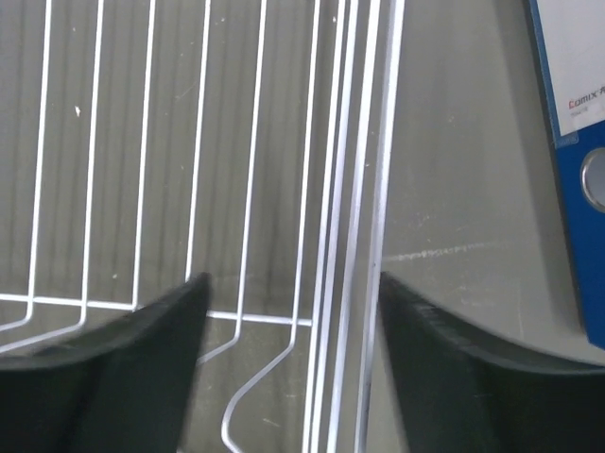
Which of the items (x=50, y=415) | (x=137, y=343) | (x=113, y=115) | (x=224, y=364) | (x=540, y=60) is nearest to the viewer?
(x=50, y=415)

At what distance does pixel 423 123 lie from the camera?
21.5 centimetres

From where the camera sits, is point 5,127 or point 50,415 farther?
point 5,127

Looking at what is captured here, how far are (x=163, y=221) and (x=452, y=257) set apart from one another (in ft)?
0.574

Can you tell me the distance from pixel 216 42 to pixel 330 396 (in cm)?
22.6

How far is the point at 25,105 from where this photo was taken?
0.235m

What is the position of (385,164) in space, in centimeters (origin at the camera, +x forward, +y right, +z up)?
(21.7, 4.9, 3.8)

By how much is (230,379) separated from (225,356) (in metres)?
0.122

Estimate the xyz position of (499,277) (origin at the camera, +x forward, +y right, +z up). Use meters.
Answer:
(0.212, 0.114, -0.028)

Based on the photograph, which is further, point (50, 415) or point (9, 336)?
point (9, 336)

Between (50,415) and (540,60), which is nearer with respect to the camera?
(50,415)

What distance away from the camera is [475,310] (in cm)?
21.3

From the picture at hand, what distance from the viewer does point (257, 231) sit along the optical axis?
8.80 inches

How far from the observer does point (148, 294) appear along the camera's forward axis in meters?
0.229

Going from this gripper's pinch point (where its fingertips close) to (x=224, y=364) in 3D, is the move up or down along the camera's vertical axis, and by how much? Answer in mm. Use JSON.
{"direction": "down", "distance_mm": 21}

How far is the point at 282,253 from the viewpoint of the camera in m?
0.223

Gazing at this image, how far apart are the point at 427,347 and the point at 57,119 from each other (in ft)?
0.849

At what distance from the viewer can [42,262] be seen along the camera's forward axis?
0.770 feet

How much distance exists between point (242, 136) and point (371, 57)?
0.294ft

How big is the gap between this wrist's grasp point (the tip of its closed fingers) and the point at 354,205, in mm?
85

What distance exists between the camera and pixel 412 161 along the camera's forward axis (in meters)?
0.216

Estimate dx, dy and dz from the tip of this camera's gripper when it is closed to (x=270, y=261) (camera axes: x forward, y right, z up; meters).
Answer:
(0.074, -0.015, 0.001)

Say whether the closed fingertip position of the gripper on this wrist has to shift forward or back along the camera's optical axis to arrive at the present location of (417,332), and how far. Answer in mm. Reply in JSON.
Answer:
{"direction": "back", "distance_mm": 62}

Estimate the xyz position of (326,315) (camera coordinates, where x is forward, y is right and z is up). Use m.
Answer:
(0.221, 0.014, -0.051)

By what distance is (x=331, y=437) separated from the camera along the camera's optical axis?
0.220m

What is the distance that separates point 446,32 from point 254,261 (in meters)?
0.176

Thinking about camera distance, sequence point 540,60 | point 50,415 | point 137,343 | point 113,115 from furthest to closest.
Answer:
point 113,115 → point 540,60 → point 137,343 → point 50,415
